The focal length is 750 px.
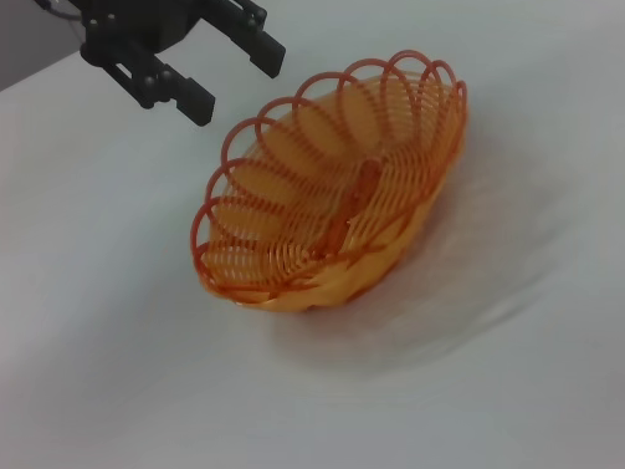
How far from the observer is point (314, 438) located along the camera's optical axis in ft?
1.045

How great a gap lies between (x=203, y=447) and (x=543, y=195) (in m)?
0.205

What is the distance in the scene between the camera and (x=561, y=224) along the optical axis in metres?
0.359

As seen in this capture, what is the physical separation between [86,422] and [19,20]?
21.92 inches

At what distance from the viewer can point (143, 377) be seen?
38.4 cm

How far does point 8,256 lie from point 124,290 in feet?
0.411

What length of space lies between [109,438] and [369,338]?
0.132 meters

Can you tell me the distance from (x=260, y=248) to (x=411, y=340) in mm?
116

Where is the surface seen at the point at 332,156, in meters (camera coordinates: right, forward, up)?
(0.012, 0.439, 0.046)

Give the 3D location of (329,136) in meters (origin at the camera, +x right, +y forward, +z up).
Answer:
(0.010, 0.437, 0.057)

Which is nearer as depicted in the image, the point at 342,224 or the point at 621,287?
the point at 621,287

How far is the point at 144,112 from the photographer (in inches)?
24.53

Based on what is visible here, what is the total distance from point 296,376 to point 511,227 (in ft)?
0.421

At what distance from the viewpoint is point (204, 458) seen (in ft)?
1.088

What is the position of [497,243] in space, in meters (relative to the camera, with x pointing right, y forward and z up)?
(0.090, 0.364, -0.004)

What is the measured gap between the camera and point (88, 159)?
592mm

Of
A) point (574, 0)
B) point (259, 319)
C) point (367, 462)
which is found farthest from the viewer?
point (574, 0)

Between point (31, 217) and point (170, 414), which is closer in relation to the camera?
point (170, 414)

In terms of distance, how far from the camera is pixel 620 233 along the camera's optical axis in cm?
34.1

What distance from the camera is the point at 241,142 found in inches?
20.75

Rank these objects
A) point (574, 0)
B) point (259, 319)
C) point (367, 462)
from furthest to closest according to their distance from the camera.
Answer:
point (574, 0) → point (259, 319) → point (367, 462)

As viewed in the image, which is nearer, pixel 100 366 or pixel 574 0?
pixel 100 366

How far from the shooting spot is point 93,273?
0.471 meters
